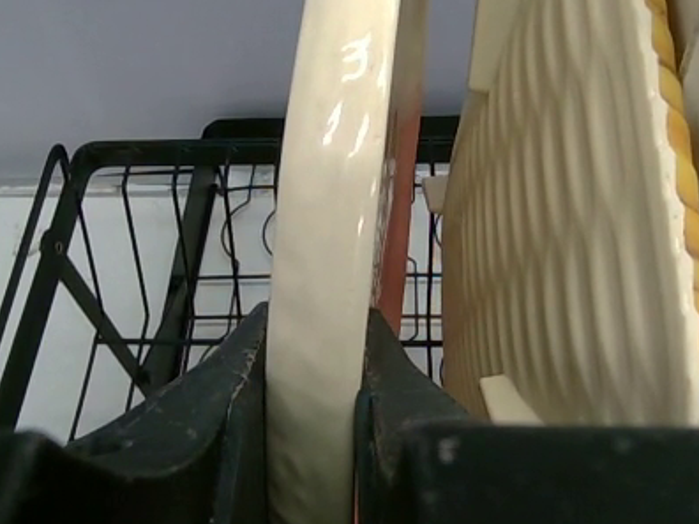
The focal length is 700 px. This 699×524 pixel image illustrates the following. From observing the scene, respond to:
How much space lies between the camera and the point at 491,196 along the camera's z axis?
178 mm

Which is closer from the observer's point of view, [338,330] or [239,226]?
[338,330]

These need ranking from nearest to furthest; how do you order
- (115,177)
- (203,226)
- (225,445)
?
(225,445) → (203,226) → (115,177)

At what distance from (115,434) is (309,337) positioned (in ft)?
0.093

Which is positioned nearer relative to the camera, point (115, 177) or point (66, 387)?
point (66, 387)

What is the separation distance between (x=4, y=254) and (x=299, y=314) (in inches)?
22.20

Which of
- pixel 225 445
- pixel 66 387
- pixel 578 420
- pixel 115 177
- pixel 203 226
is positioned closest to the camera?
pixel 225 445

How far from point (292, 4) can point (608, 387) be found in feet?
1.393

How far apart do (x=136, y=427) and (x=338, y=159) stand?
42 mm

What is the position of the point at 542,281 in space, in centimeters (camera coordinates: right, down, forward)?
(4.1, 0.4, 14.6)

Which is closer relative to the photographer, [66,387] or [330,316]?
[330,316]

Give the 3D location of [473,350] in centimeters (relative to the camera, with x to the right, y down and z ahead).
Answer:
(3.3, 2.3, 18.4)

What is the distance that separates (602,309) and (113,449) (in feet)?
0.293

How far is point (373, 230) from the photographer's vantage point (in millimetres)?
94

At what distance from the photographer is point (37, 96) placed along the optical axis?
0.557 meters

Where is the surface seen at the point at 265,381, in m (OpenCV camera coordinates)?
(-0.013, 0.018, 0.107)

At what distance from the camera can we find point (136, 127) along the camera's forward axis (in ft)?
1.940

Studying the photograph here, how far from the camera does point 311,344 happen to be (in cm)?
9.5

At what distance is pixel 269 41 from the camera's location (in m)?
0.513

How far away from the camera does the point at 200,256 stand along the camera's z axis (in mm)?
555

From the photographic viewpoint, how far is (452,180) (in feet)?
0.748

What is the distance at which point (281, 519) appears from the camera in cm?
10.5

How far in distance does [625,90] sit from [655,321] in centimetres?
4.3
